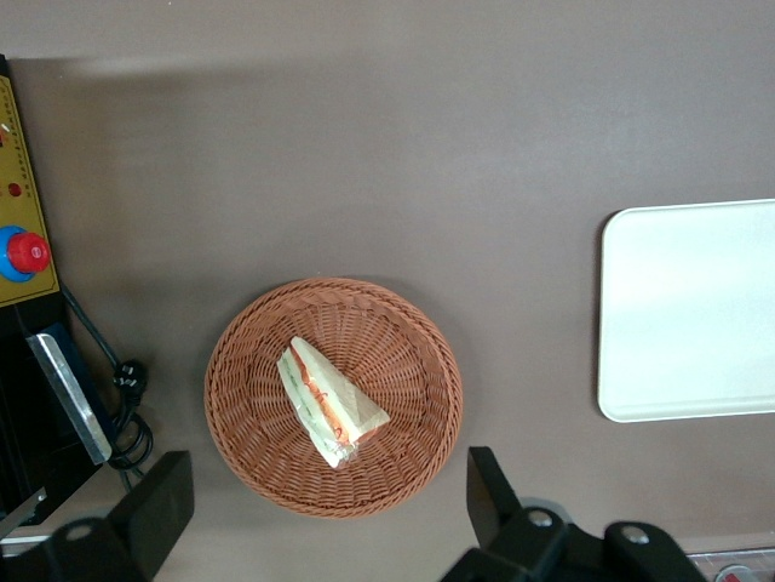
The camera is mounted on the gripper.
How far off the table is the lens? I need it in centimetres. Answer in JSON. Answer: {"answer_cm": 54.9}
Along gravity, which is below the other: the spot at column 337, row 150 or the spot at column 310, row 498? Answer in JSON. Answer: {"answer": "spot at column 337, row 150"}
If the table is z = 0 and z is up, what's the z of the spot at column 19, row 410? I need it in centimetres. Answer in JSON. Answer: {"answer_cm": 11.7}
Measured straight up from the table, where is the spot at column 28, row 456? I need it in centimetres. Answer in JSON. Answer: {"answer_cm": 11.7}
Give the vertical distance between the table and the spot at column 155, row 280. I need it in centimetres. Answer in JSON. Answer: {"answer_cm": 0.0}
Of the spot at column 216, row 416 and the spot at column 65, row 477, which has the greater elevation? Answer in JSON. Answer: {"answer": "spot at column 65, row 477"}
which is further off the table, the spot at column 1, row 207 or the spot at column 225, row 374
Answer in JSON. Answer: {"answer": "spot at column 1, row 207"}
